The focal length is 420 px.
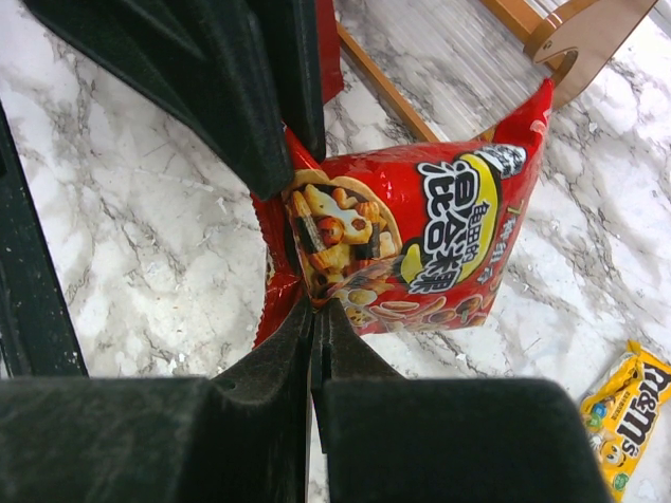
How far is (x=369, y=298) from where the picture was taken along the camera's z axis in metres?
0.14

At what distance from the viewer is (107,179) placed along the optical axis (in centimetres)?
43.7

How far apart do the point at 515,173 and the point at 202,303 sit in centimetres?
33.2

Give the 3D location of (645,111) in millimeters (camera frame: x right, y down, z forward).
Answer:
(329, -149, 436)

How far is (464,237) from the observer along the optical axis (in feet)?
0.42

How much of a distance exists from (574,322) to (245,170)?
37.1cm

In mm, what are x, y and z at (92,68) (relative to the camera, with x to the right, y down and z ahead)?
(-282, -213, 480)

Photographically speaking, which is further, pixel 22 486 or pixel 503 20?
pixel 503 20

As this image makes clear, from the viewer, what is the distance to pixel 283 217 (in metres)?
0.13

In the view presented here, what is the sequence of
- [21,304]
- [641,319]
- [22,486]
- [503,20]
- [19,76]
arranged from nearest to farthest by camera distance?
[22,486]
[503,20]
[641,319]
[21,304]
[19,76]

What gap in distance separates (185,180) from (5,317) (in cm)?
21.6

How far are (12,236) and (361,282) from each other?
1.478ft

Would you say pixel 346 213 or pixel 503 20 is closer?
pixel 346 213

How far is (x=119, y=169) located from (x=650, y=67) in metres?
0.59

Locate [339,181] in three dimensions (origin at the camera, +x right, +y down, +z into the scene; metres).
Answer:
(0.001, -0.019, 0.112)

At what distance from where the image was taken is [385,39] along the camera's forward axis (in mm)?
475

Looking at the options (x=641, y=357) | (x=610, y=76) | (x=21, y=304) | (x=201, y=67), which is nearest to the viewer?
(x=201, y=67)

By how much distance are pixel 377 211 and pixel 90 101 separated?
1.582 feet

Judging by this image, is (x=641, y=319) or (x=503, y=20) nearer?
(x=503, y=20)

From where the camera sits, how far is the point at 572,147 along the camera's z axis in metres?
0.43

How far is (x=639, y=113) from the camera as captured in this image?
1.431ft

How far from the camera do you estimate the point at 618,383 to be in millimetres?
343

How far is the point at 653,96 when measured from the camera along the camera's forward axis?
0.44 m
